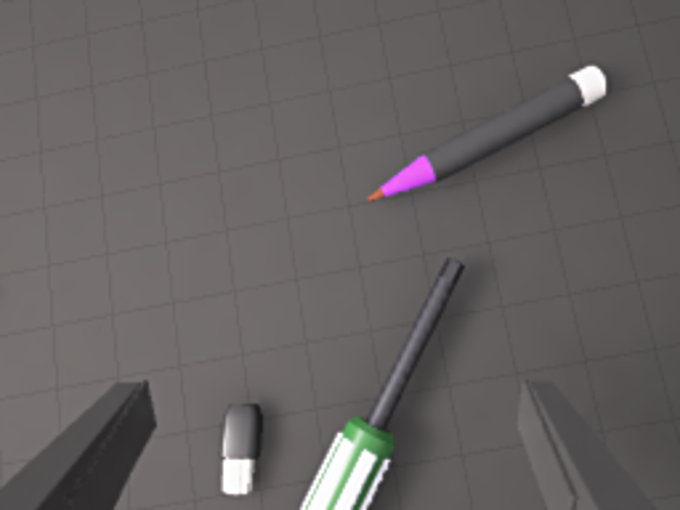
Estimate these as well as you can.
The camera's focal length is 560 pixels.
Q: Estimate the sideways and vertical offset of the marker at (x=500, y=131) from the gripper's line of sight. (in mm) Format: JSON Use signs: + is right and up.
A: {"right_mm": 69, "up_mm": 41}
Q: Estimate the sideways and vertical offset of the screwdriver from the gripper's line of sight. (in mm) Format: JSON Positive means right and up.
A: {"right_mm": 6, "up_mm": -74}
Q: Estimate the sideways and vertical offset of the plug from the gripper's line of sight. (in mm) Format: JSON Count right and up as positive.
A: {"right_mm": -53, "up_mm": -88}
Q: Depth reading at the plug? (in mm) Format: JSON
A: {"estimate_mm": 256}
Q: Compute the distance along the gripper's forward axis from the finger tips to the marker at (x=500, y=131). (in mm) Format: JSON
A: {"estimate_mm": 156}
